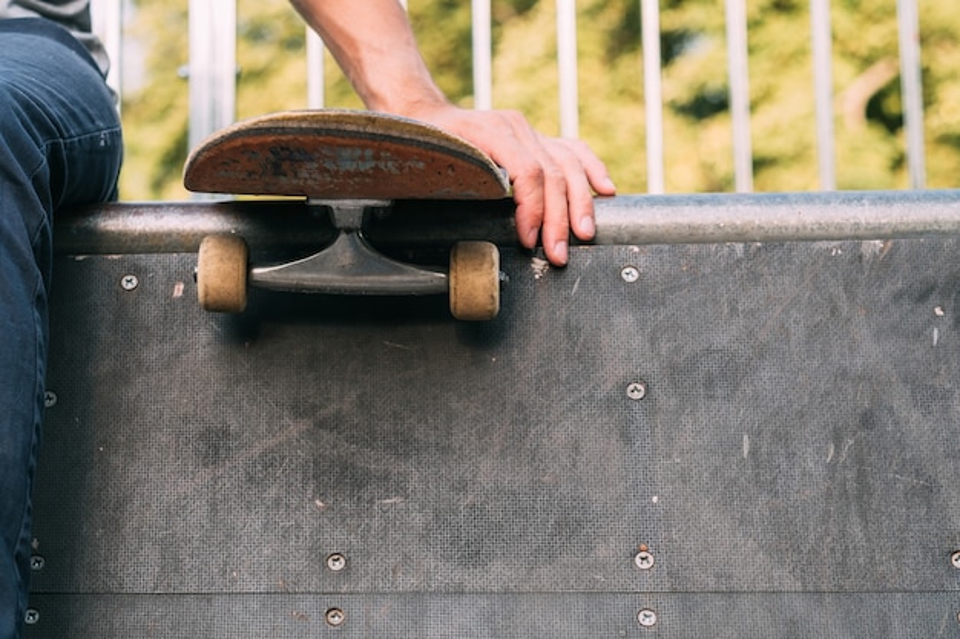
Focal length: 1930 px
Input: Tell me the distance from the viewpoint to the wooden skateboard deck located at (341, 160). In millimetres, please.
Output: Seen from the camera, the wooden skateboard deck located at (341, 160) lies at a depth of 1214 mm.
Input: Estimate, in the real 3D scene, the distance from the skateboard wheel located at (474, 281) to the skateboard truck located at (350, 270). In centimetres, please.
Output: Straight-line distance, the skateboard wheel located at (474, 281) to the skateboard truck located at (350, 270): 8.3 cm.
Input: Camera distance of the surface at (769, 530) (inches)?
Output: The surface at (769, 530) has a depth from the camera of 50.7 in.
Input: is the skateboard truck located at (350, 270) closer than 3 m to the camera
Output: Yes.
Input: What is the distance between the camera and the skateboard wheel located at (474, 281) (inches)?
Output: Measured from the camera, the skateboard wheel located at (474, 281) is 50.6 in away.
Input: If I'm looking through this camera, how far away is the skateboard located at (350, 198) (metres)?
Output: The estimated depth of the skateboard located at (350, 198) from the camera is 1.270 m.
